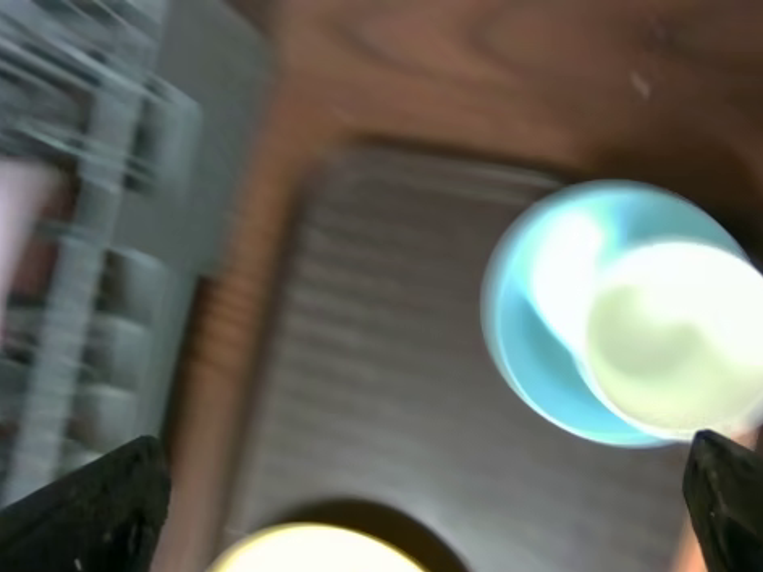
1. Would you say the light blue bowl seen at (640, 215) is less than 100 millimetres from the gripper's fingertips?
no
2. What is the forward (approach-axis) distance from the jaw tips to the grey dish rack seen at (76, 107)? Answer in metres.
Looks like 0.333 metres.
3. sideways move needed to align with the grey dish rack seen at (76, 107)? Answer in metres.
Probably 0.254 metres left.
